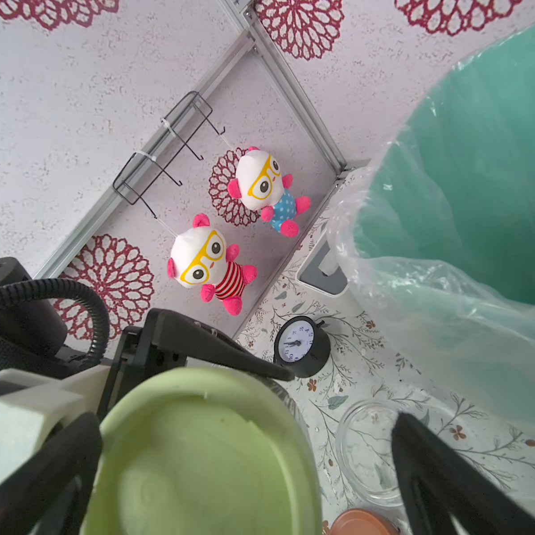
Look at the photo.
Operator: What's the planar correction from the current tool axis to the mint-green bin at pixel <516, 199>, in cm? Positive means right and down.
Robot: 24.4, -1.3
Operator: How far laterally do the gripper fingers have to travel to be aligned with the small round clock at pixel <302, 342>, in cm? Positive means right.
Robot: 8.7
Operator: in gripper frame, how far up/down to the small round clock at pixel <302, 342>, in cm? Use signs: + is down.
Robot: 23.9
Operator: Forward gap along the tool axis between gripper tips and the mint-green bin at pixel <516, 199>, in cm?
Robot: 20.8
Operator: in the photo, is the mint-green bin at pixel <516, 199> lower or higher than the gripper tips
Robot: higher
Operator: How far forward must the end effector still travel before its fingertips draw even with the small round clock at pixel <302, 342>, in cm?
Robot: 32.0
